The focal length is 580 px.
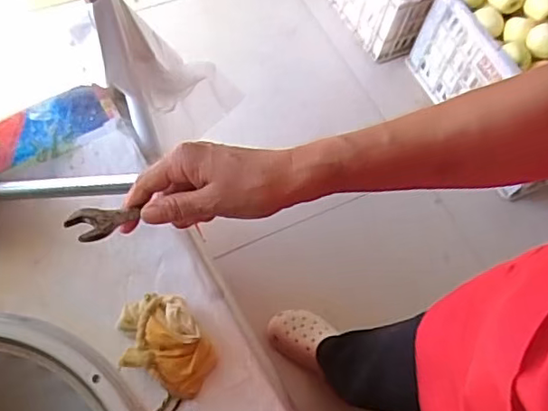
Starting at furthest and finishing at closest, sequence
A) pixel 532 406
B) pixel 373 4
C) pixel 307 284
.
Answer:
pixel 373 4 → pixel 307 284 → pixel 532 406

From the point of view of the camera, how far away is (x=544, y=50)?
52.67 inches

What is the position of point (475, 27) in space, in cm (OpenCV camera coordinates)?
(48.4, -43.1, 140.4)

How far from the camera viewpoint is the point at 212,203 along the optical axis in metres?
0.410

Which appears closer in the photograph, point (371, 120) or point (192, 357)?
point (192, 357)

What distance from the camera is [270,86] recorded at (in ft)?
5.184

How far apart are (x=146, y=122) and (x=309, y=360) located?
2.087 feet

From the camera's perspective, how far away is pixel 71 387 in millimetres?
332

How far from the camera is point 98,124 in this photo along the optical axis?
0.884 m

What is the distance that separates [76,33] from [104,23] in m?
0.047

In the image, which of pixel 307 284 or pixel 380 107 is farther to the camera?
pixel 380 107

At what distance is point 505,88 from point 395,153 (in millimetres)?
85

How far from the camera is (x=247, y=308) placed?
4.062 feet

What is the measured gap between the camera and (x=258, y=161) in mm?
414

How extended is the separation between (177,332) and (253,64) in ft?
3.334

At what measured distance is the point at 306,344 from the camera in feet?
3.964

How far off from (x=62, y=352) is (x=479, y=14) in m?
1.337

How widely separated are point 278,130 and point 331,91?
19.9 centimetres

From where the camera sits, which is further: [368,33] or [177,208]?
[368,33]

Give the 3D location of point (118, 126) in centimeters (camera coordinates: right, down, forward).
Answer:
(-24.2, -12.3, 87.6)

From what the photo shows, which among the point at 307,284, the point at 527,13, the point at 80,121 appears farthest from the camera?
the point at 527,13

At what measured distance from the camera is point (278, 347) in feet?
4.025

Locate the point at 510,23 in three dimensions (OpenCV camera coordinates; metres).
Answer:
(0.555, -0.430, 1.376)
